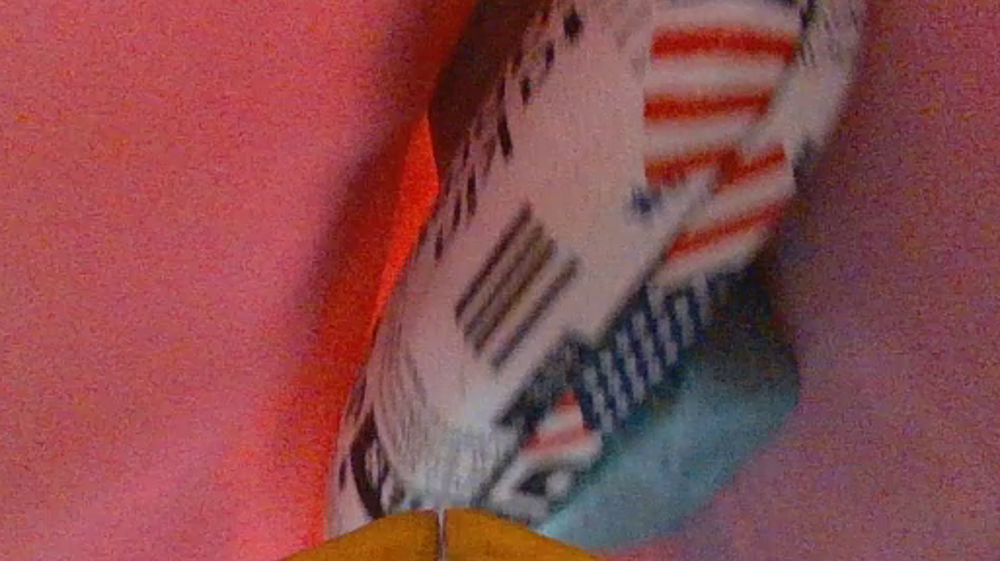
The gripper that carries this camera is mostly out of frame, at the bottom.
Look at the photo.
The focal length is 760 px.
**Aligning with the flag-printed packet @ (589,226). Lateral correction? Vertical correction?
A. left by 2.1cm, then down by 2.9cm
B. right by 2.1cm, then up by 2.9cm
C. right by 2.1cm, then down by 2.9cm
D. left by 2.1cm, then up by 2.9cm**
B

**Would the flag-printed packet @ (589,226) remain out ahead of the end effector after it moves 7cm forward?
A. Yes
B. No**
B

